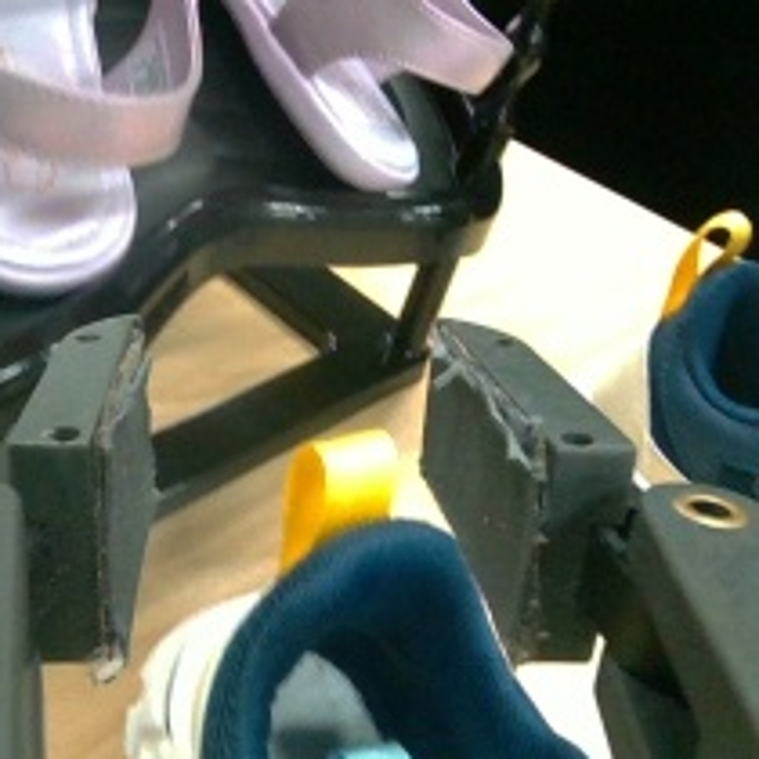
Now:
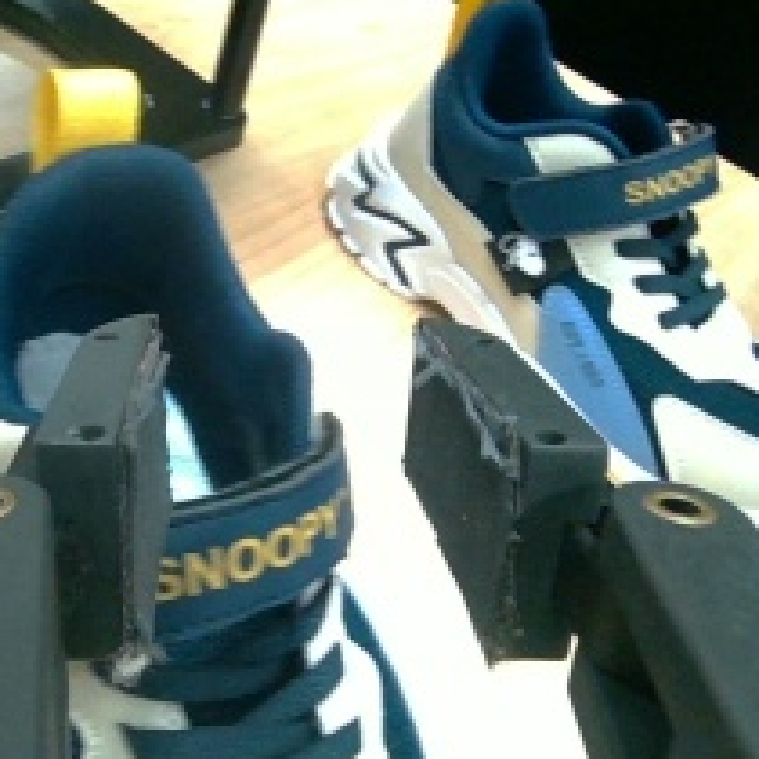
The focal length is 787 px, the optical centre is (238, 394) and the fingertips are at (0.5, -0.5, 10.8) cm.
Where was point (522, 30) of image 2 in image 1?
[752, 300]
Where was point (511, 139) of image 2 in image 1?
[755, 425]
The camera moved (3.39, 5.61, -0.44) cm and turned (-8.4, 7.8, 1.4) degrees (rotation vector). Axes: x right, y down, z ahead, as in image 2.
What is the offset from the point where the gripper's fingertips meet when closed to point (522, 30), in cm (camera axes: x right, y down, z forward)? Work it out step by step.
Match in image 1: (752, 300)
Lens distortion: small
Without the rotation = (752, 300) rotated by (8.4, -7.8, -1.4) degrees = (619, 181)
Shift in y = 181 - 30 = 151 px
Pixels from centre = 181 - 394 = -213 px
Depth = (focal length * move down - pixels from centre * move ahead) / shift = (787 * 5.61 - (-213) * (-0.44)) / 151 = (4415.07 - 93.72) / 151 = 4321.35 / 151 = 28.6 cm
Right of the camera ≈ 10.5 cm
Down from the camera ≈ -13.4 cm
From the fingertips = (right, down, depth) - fingertips = (10.5, -13.4, 28.6) - (0.5, -0.5, 10.8) = (10.0, -12.9, 17.8) cm
Between the fingers? no
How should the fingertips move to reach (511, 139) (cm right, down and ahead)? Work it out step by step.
Match in image 1: (755, 425)
Lens distortion: small
Without the rotation = (755, 425) rotated by (8.4, -7.8, -1.4) degrees = (615, 301)
Shift in y = 301 - 139 = 162 px
Pixels from centre = 301 - 394 = -93 px
Depth = (focal length * move down - pixels from centre * move ahead) / shift = (787 * 5.61 - (-93) * (-0.44)) / 162 = (4415.07 - 40.92) / 162 = 4374.15 / 162 = 27.0 cm
Right of the camera = (x - centre x) * depth / focal length = (511 - 238) * 27.0 / 787 = 9.4 cm
Down from the camera = (y - centre y) * depth / focal length = (139 - 394) * 27.0 / 787 = -8.7 cm
From the fingertips = (right, down, depth) - fingertips = (9.4, -8.7, 27.0) - (0.5, -0.5, 10.8) = (8.9, -8.2, 16.2) cm
Between the fingers? no
